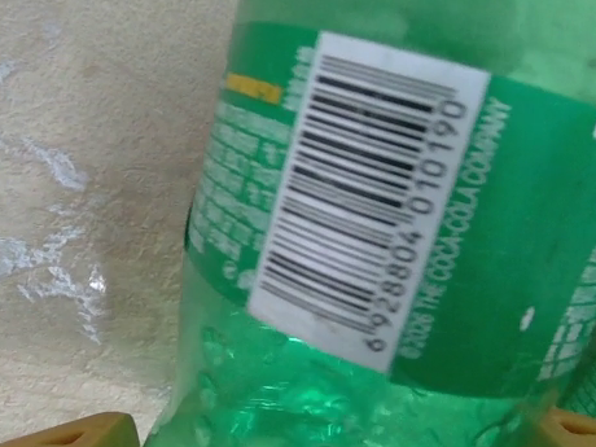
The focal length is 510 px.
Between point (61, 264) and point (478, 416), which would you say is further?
point (61, 264)

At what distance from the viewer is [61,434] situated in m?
0.081

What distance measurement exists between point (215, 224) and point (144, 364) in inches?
2.46

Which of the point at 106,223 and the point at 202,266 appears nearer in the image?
the point at 202,266

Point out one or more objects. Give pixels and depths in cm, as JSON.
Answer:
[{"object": "green bottle", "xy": [421, 236], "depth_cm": 5.8}]

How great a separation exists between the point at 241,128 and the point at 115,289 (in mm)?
62

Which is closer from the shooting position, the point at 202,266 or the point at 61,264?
the point at 202,266

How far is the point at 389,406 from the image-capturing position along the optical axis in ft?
0.203

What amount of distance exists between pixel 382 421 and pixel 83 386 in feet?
0.275

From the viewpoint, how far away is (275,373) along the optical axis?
2.57 inches

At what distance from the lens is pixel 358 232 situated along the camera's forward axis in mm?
60

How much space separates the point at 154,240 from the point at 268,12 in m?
0.060

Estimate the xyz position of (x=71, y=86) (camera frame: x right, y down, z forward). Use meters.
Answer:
(-0.045, -0.027, 0.102)

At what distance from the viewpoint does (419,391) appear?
0.202ft

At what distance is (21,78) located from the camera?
101 millimetres

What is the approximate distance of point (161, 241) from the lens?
110mm

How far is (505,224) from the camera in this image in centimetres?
5.7

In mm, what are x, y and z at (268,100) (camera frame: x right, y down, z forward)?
(-4, -16, 65)
